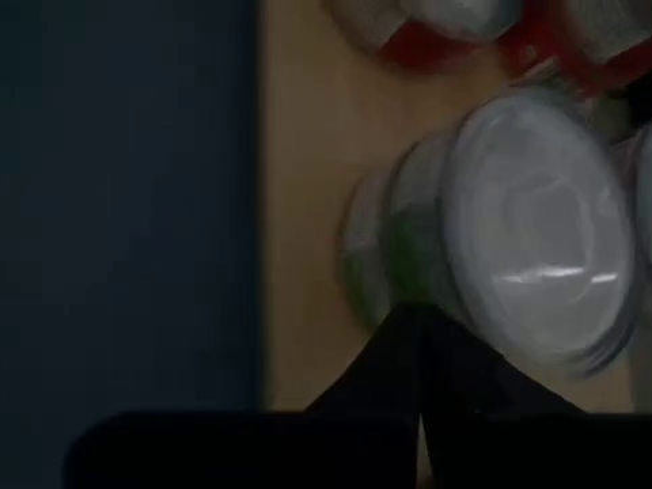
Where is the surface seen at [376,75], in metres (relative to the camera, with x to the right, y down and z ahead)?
(0.021, -0.069, 0.179)

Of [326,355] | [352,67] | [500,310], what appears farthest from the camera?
[352,67]

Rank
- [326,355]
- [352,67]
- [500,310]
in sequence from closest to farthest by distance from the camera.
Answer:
[500,310] < [326,355] < [352,67]

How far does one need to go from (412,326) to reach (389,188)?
0.212 feet

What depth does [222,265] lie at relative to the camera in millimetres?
188

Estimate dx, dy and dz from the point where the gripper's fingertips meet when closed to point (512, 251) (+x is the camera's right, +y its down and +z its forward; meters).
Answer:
(0.029, -0.017, 0.009)

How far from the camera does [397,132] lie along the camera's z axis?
17.9cm

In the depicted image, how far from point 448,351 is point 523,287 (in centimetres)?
5.1

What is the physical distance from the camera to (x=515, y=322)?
0.367 ft

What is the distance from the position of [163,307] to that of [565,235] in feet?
0.477

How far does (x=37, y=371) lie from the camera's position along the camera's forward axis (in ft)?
0.518

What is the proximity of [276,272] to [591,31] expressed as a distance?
0.167 meters

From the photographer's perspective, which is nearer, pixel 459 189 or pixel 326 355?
pixel 459 189

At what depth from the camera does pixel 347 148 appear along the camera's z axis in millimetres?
168

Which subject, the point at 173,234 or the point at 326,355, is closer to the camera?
the point at 326,355

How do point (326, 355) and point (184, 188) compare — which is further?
point (184, 188)

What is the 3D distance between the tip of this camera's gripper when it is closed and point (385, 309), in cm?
3.5

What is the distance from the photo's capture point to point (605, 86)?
0.200 meters

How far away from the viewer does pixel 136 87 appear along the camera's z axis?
185 millimetres

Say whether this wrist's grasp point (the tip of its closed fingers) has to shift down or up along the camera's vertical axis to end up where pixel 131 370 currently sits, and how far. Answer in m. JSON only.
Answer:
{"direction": "down", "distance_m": 0.027}

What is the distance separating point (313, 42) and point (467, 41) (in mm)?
60

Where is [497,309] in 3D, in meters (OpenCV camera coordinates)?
(0.045, 0.017, 0.111)

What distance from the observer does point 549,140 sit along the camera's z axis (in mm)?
128

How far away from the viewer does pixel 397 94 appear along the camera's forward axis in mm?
182

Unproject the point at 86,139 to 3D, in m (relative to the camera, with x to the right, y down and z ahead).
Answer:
(-0.090, -0.040, 0.175)

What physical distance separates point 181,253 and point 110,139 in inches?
2.00

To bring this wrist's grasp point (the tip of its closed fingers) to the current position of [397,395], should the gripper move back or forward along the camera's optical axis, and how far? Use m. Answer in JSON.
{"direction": "back", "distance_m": 0.046}
